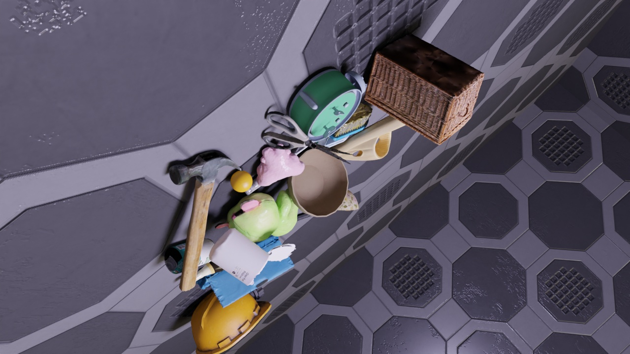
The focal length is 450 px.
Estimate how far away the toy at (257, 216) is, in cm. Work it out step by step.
Edge pixels: (217, 228), (297, 206)
Real span across the view ≈ 18.0 cm
Span in the image = sqrt((297 - 217)^2 + (228 - 206)^2) = 83 px
Depth = focal length * real span / span in the image = 450 * 18.0 / 83 = 97.6 cm
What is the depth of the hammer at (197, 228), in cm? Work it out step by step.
Edge pixels: (229, 159), (180, 289)
Real span across the view ≈ 24.8 cm
Span in the image = sqrt((229 - 180)^2 + (289 - 159)^2) = 139 px
Depth = focal length * real span / span in the image = 450 * 24.8 / 139 = 80.3 cm
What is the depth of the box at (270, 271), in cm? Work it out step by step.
Edge pixels: (202, 289), (281, 241)
Real span across the view ≈ 24.3 cm
Span in the image = sqrt((281 - 202)^2 + (289 - 241)^2) = 92 px
Depth = focal length * real span / span in the image = 450 * 24.3 / 92 = 118.9 cm
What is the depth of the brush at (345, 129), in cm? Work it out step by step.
Edge pixels: (325, 146), (370, 105)
Real span across the view ≈ 12.8 cm
Span in the image = sqrt((370 - 325)^2 + (146 - 105)^2) = 61 px
Depth = focal length * real span / span in the image = 450 * 12.8 / 61 = 94.4 cm
